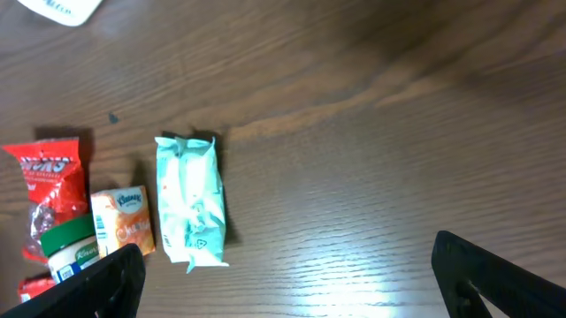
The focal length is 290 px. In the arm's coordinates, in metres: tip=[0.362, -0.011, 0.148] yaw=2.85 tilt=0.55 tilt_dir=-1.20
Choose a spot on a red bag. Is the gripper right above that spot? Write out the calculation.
Red bag: pixel (48, 157)
Where the gripper would land: (346, 198)
Gap right in the image ~ -0.347 m
Gap up in the image ~ 0.030 m
Image right, in the arm's axes = (cos(yaw), sin(yaw)) = (cos(2.85), sin(2.85)) = (-0.958, 0.287)
Image up, in the arm's axes = (-sin(yaw), cos(yaw)) = (-0.287, -0.958)
Move = gap right * image right + gap up * image up = -0.347 * (-0.958, 0.287) + 0.030 * (-0.287, -0.958) = (0.324, -0.128) m
New position = tip + move = (0.362, -0.011) + (0.324, -0.128) = (0.686, -0.139) m
Distance to move = sqrt(0.324**2 + (-0.128)**2) = 0.348 m
Lined up (within 0.02 m)? 0.348 >= 0.02, so no
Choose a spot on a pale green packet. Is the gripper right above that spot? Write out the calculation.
Pale green packet: pixel (189, 182)
Where the gripper would land: (346, 198)
Gap right in the image ~ -0.138 m
Gap up in the image ~ 0.011 m
Image right, in the arm's axes = (cos(yaw), sin(yaw)) = (cos(2.85), sin(2.85)) = (-0.958, 0.287)
Image up, in the arm's axes = (-sin(yaw), cos(yaw)) = (-0.287, -0.958)
Move = gap right * image right + gap up * image up = -0.138 * (-0.958, 0.287) + 0.011 * (-0.287, -0.958) = (0.129, -0.050) m
New position = tip + move = (0.362, -0.011) + (0.129, -0.050) = (0.491, -0.061) m
Distance to move = sqrt(0.129**2 + (-0.050)**2) = 0.138 m
Lined up (within 0.02 m)? 0.138 >= 0.02, so no
